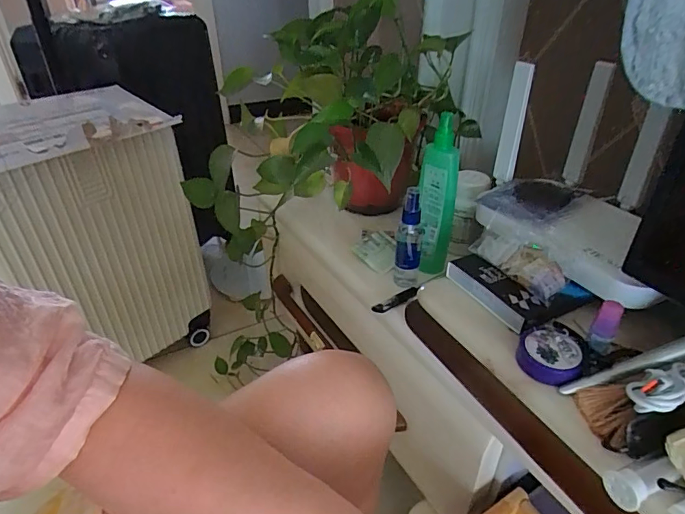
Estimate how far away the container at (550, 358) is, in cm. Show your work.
Opposite edges: (515, 354), (584, 354)
Physical span ≈ 6.0 cm
Span in pixels = 584 - 515 = 69 px
Focal length ≈ 450 px
Depth = focal length · physical span / span in pixels = 450 · 6.0 / 69 = 39.1 cm
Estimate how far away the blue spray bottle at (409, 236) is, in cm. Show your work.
Opposite edges: (412, 186), (405, 287)
Physical span ≈ 12.9 cm
Span in pixels = √((412 - 405)² + (287 - 186)²) = 101 px
Depth = focal length · physical span / span in pixels = 450 · 12.9 / 101 = 57.5 cm
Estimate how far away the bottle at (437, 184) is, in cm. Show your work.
Opposite edges: (446, 112), (427, 274)
Physical span ≈ 21.4 cm
Span in pixels = √((446 - 427)² + (274 - 112)²) = 163 px
Depth = focal length · physical span / span in pixels = 450 · 21.4 / 163 = 59.1 cm
